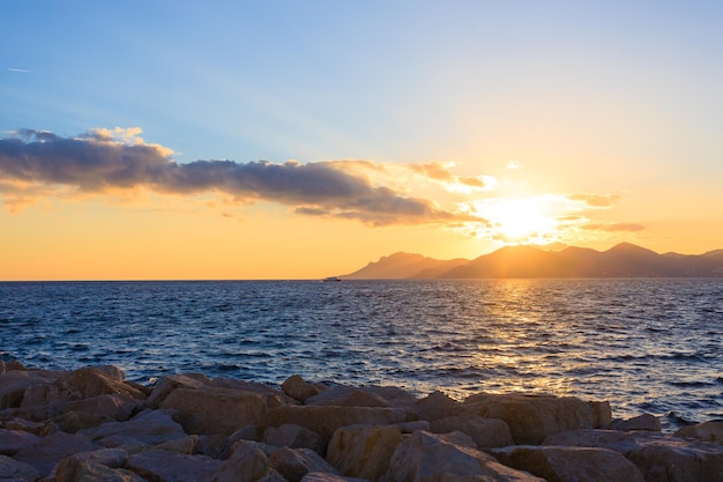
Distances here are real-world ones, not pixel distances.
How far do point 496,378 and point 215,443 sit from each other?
54.3 ft

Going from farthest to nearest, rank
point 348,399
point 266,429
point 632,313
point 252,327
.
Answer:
1. point 632,313
2. point 252,327
3. point 348,399
4. point 266,429

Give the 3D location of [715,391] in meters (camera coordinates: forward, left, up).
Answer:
(21.69, -13.05, -5.54)

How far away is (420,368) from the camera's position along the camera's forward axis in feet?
87.6

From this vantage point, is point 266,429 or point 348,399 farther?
point 348,399

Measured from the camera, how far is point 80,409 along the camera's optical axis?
40.0 ft

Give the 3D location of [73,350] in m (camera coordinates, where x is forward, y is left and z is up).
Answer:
(34.59, 16.95, -6.45)

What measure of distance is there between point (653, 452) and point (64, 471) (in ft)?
26.1

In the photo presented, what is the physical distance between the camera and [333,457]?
9.11 meters

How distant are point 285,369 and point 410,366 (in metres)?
5.75

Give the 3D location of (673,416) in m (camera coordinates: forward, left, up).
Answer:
(17.94, -9.53, -5.35)

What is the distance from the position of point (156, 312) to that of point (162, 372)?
1758 inches

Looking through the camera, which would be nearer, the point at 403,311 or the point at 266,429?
the point at 266,429

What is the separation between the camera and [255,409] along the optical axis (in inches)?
462

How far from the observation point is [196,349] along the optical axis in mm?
35000

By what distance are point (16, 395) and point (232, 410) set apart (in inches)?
242

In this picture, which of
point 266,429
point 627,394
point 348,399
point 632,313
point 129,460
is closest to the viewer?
point 129,460

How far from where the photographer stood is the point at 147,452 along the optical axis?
874 centimetres

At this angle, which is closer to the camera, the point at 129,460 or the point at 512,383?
the point at 129,460

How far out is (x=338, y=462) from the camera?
8906mm

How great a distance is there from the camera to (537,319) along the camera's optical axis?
58875 millimetres

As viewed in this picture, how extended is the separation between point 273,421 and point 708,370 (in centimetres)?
2285

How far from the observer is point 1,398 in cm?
1390
